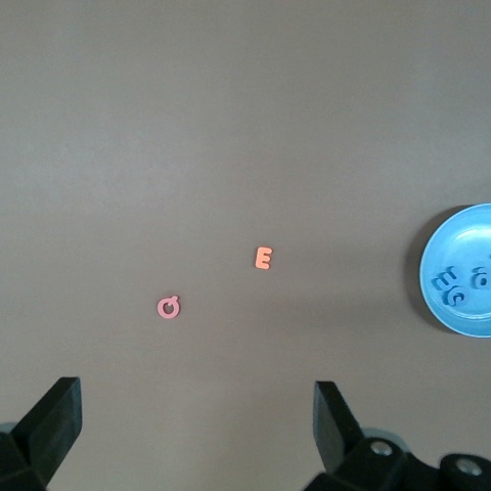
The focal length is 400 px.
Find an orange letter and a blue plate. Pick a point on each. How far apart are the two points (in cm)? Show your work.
Orange letter: at (264, 253), depth ≈ 59.2 cm
Blue plate: at (484, 258), depth ≈ 58.4 cm
Offset across the image ≈ 32.7 cm
Depth offset = 59.2 - 58.4 = 0.8 cm
Total distance = √(offset across the image² + depth offset²) = √(32.7² + 0.8²) = 32.7 cm
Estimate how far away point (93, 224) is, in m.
0.60
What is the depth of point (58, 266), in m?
0.61
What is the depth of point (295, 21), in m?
0.56
